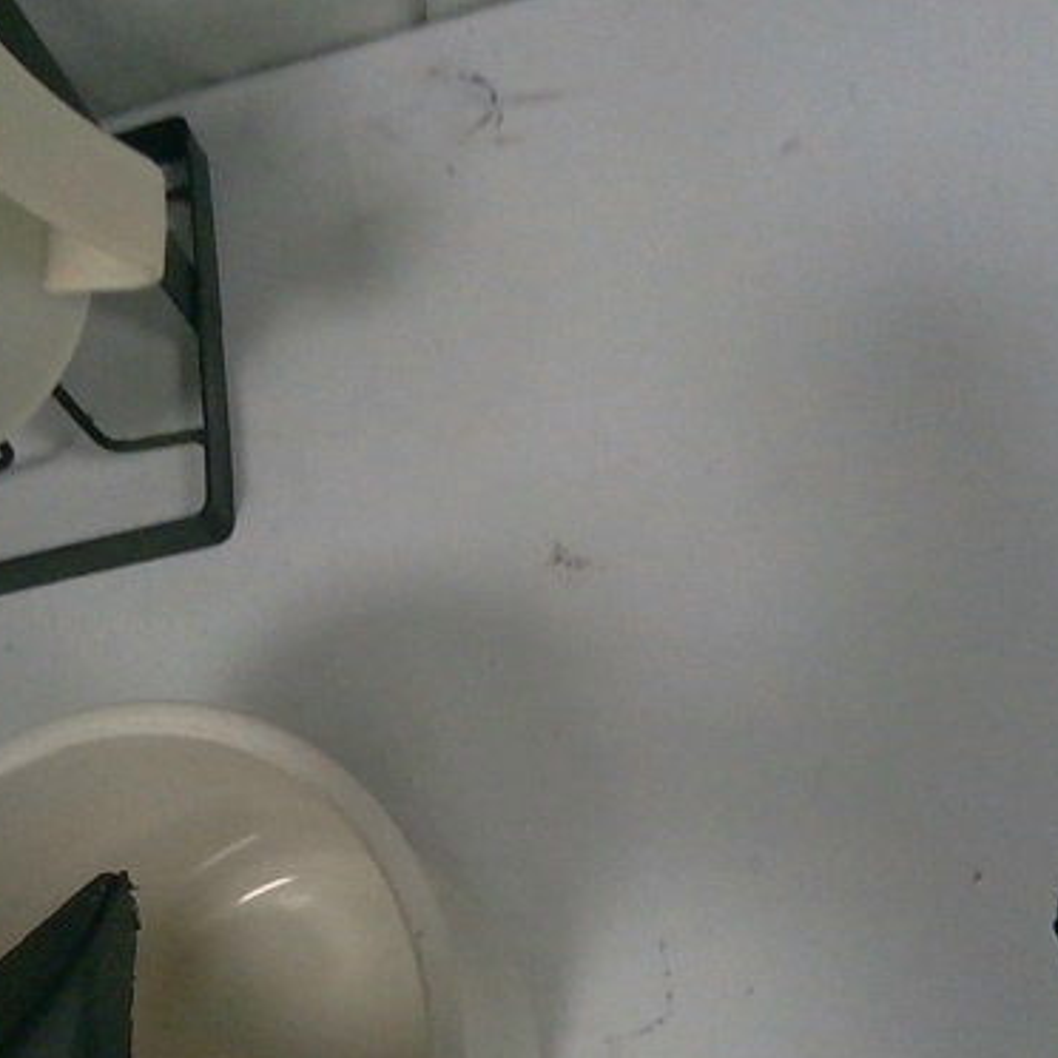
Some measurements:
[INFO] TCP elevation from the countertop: 126 millimeters
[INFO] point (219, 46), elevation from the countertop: 20 millimeters
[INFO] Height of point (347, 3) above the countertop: 21 millimeters
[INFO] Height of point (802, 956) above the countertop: 0 millimeters
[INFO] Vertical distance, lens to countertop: 227 millimeters
